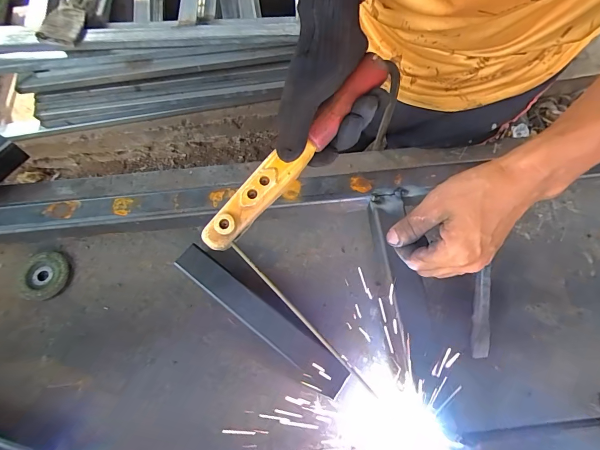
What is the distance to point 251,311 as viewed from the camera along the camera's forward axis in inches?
17.75

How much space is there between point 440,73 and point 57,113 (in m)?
1.21

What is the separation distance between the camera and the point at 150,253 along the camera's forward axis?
50.3 centimetres

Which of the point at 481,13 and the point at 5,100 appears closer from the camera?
the point at 481,13

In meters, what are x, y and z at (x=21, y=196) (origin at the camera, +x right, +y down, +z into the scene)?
(-0.419, -0.044, 0.515)

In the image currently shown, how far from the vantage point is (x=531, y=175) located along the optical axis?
27.3cm

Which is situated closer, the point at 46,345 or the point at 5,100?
the point at 46,345

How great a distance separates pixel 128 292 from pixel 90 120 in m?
0.98

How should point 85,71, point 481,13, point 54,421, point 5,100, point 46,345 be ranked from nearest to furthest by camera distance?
point 481,13 < point 54,421 < point 46,345 < point 85,71 < point 5,100

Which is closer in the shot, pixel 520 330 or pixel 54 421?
pixel 54 421

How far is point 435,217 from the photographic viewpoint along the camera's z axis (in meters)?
0.29

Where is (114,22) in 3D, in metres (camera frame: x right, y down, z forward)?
(-0.646, -0.704, 1.192)

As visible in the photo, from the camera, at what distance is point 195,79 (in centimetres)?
119.8

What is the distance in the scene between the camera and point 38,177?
124.8cm

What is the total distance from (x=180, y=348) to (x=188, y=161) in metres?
1.10

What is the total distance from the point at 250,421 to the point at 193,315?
0.503ft

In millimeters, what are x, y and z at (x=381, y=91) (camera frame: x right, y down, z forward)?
(78, -126, 325)

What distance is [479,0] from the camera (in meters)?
0.26

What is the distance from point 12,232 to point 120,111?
3.103 ft

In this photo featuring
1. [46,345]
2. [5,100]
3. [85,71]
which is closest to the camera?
[46,345]

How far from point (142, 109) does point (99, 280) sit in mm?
934

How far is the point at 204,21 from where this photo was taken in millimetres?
1125

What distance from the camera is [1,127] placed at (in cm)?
108.2
